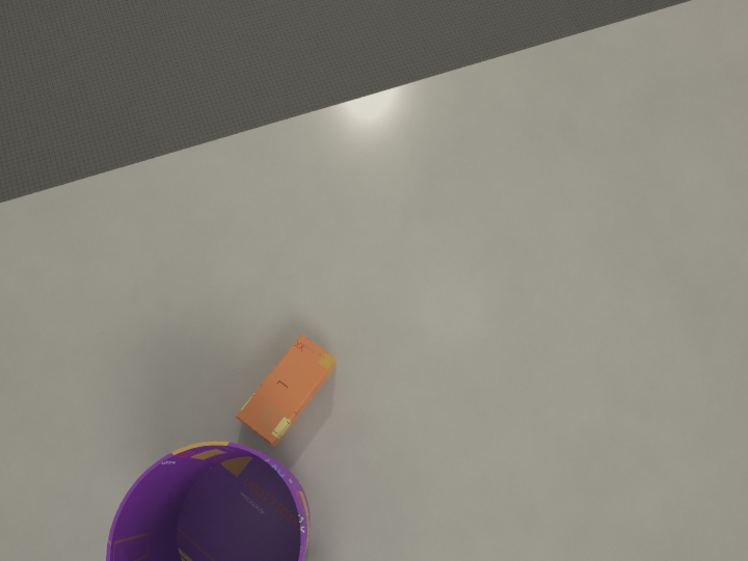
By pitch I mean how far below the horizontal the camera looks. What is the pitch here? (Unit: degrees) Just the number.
70
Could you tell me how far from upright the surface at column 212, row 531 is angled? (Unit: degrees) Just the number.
90
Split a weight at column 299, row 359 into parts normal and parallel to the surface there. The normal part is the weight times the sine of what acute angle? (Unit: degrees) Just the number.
90
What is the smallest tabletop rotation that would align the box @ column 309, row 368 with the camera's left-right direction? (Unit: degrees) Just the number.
54
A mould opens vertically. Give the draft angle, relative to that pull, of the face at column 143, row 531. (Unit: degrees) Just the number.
1
